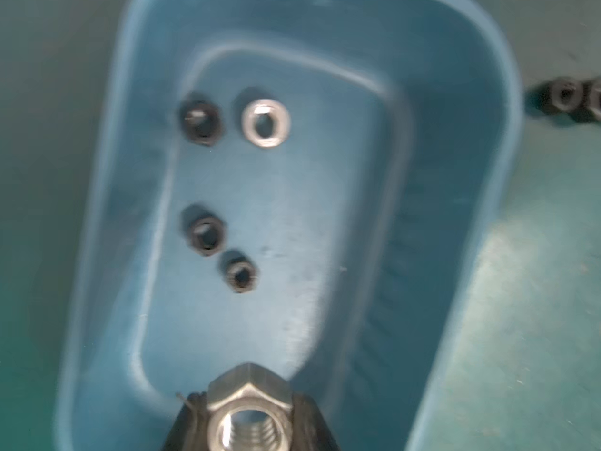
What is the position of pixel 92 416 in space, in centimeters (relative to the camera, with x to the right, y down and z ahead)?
(-10.6, 9.1, 14.5)

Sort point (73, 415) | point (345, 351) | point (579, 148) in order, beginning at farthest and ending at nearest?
point (579, 148) → point (345, 351) → point (73, 415)

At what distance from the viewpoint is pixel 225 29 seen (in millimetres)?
168

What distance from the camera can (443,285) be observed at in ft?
0.529

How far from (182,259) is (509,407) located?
9.84 inches

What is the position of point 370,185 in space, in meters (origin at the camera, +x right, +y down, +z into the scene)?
(0.040, -0.023, 0.204)

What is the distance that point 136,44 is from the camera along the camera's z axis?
0.113 m

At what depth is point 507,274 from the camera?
0.236 m

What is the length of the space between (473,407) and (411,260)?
13.5cm

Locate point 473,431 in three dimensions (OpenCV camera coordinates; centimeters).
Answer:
(12.1, 13.8, 24.8)

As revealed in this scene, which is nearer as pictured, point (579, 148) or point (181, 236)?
point (181, 236)

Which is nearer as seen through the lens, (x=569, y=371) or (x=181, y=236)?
(x=181, y=236)

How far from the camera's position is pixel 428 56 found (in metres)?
0.164

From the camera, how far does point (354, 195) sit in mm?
202

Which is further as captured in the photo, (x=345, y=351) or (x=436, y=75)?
(x=345, y=351)

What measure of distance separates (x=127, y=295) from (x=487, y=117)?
196 millimetres

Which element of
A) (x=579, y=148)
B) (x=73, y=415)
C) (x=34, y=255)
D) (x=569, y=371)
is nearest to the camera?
(x=73, y=415)

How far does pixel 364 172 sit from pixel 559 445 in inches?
9.67

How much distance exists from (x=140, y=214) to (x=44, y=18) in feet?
0.358

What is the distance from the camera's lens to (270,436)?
0.292 ft

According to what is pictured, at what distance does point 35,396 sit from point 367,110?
261 mm

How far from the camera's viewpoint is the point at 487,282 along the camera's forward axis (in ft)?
0.765

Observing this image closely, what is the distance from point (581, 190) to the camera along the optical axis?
0.239 meters
